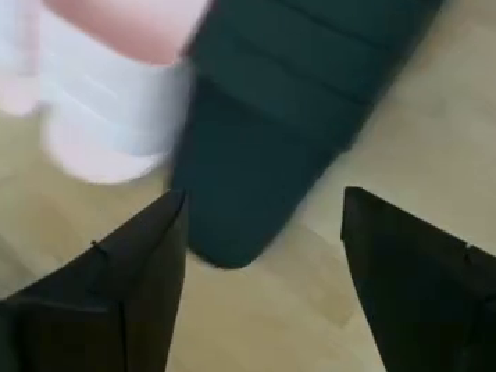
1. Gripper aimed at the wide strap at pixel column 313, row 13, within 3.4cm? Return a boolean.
false
